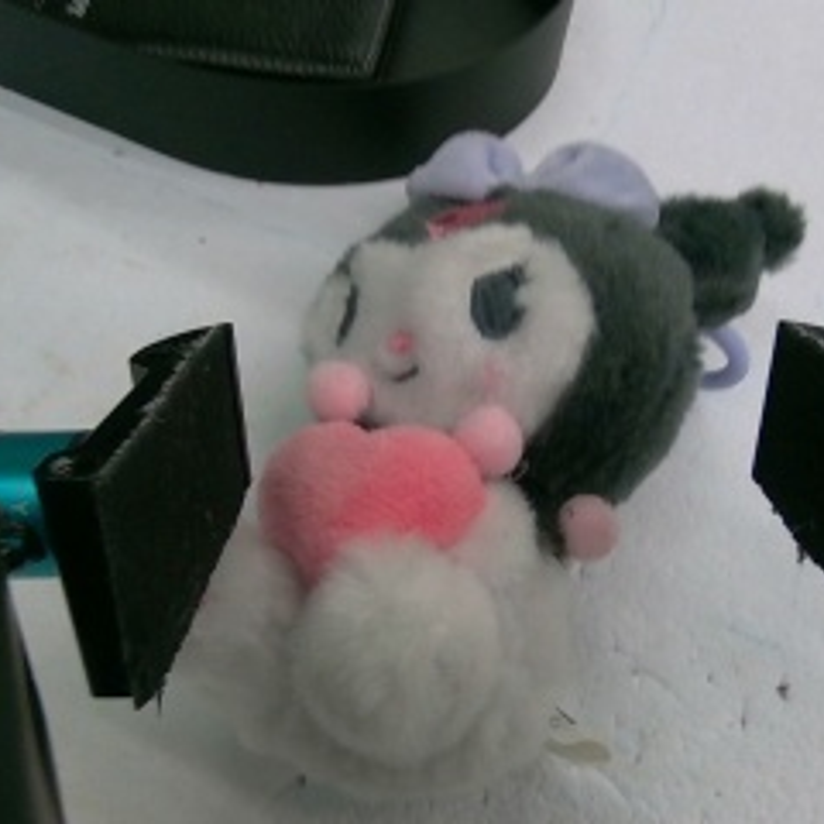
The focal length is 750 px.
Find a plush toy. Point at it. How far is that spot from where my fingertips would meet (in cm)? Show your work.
Where the fingertips would meet: pixel (501, 455), depth ≈ 11.2 cm
Plush toy: pixel (509, 317), depth ≈ 10.7 cm
Forward = object depth - fingertip depth = 10.7 - 11.2 = -0.5 cm
Right of the fingertips ≈ 0.1 cm
Down from the fingertips ≈ -2.0 cm
Total distance = √(forward² + right² + down²) = √((-0.5)² + 0.1² + (-2.0)²) = 2.1 cm
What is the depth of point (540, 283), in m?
0.11
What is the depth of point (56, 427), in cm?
14.9
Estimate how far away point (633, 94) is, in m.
0.22
